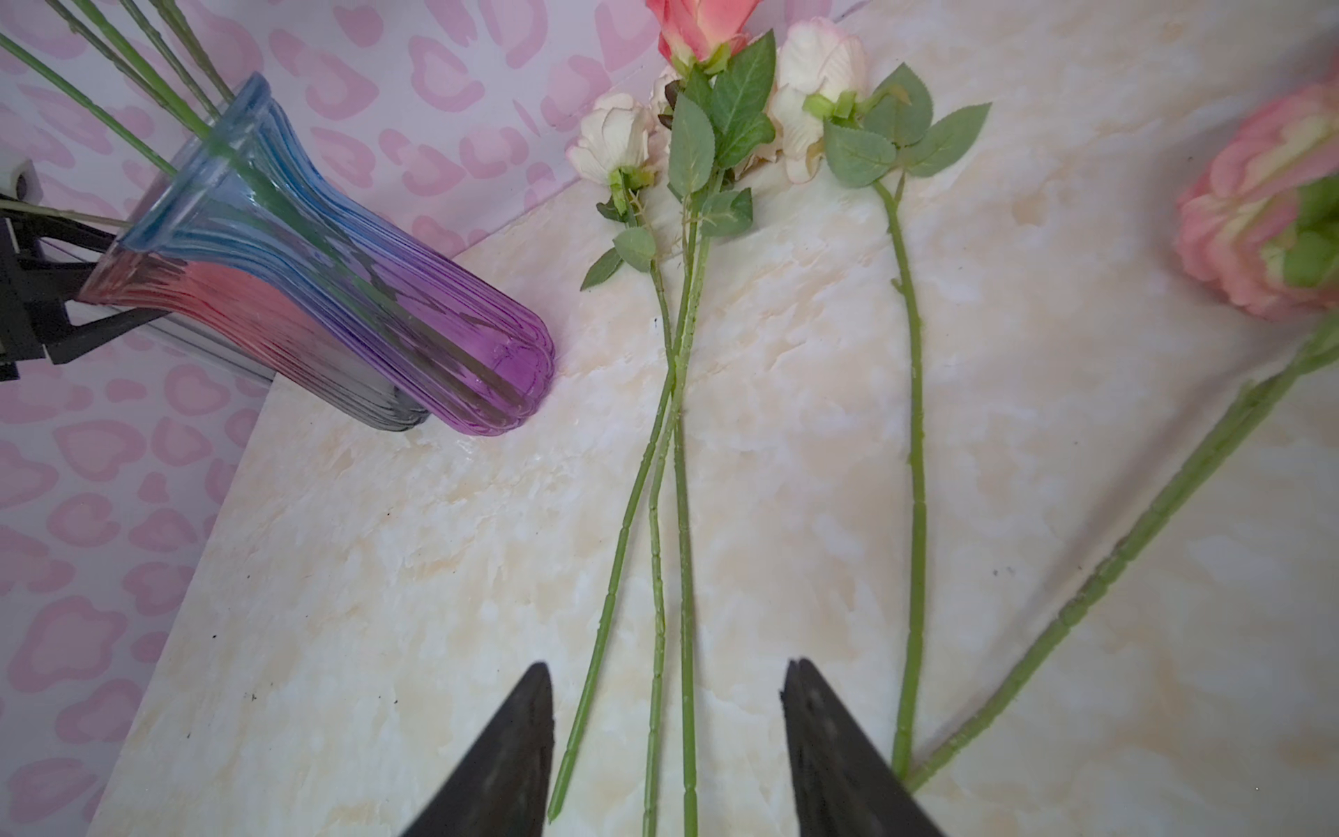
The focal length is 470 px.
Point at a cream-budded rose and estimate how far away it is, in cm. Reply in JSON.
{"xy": [616, 126], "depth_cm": 37.5}
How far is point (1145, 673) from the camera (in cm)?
15.9
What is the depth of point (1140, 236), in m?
0.212
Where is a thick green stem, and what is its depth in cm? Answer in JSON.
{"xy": [904, 283], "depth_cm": 25.1}
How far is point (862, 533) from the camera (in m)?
0.219
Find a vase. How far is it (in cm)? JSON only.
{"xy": [248, 213], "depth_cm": 22.0}
